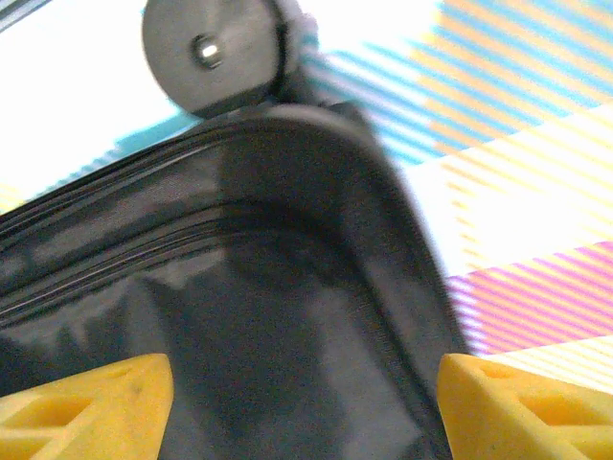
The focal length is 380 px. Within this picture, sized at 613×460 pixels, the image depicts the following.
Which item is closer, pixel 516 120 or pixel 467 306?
pixel 516 120

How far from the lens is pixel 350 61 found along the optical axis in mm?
188

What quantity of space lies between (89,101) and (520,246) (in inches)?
10.77

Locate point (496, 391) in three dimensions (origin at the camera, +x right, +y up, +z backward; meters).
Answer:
(0.036, -0.030, -0.069)

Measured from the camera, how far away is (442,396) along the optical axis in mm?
89

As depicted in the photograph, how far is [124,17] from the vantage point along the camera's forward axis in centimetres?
18.8

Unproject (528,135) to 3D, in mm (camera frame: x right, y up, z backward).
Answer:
(120, 50, -196)

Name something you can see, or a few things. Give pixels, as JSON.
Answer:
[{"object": "wheel", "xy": [215, 53]}]

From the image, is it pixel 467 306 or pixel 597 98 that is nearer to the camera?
pixel 597 98

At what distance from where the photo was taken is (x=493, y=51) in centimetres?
17.7

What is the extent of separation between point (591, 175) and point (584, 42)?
72 millimetres

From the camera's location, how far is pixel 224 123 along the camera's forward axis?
121 mm

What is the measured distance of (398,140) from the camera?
8.14 inches

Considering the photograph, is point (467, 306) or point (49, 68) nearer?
point (49, 68)

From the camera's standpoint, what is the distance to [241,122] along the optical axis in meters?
0.119

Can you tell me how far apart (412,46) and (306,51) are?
5.2 cm

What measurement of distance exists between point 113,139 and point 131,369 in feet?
0.607

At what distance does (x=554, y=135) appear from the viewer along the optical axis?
195 mm
